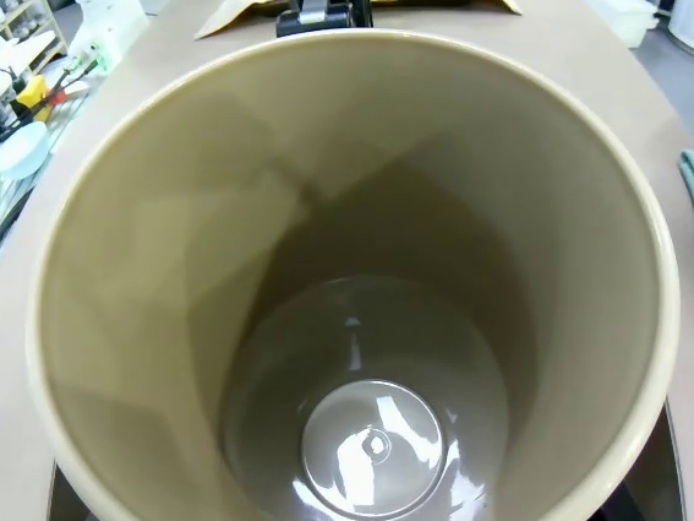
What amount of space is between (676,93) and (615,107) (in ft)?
7.054

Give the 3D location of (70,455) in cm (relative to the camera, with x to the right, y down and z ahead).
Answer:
(-4.6, 3.1, 5.8)

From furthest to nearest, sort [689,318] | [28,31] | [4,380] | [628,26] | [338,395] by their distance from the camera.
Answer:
[28,31] > [628,26] > [4,380] > [689,318] > [338,395]

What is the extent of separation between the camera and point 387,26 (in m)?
0.408

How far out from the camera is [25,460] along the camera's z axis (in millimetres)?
193

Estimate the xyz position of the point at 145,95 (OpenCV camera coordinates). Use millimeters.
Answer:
(-202, -166, 392)

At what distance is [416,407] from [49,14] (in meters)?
3.757

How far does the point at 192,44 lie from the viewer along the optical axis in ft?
1.453

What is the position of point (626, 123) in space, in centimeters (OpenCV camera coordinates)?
(22.1, -11.2, 29.4)

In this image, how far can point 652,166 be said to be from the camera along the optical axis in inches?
10.46

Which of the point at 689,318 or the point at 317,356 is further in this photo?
the point at 689,318

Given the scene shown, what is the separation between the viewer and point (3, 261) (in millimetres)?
290

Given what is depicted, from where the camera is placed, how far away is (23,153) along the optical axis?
0.558 meters

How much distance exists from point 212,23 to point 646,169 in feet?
1.575

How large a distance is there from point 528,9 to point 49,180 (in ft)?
1.725

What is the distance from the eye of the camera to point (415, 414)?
0.145m

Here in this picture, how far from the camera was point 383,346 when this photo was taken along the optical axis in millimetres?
154

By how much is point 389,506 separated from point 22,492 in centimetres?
21.5

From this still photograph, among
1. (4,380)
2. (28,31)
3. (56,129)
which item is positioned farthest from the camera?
(28,31)

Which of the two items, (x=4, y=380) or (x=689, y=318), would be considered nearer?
(x=689, y=318)

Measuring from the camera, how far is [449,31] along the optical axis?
391 mm

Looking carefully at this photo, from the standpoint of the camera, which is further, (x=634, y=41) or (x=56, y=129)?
(x=634, y=41)
